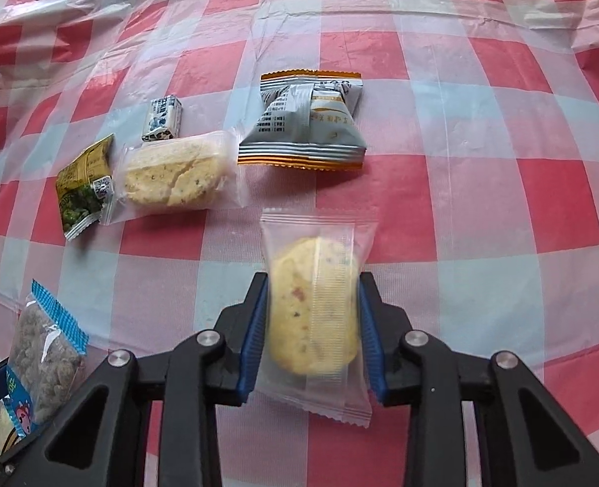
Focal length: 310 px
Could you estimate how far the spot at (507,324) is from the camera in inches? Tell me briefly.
About 4.5 inches from the camera.
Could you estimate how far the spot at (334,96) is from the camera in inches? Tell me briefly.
About 5.2 inches from the camera.
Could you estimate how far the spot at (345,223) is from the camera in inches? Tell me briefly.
About 5.1 inches from the camera.
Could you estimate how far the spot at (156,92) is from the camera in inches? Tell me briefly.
About 7.4 inches from the camera.
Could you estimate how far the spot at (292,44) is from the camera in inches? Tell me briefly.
About 7.1 inches from the camera.
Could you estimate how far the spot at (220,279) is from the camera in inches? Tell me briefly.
About 5.6 inches from the camera.
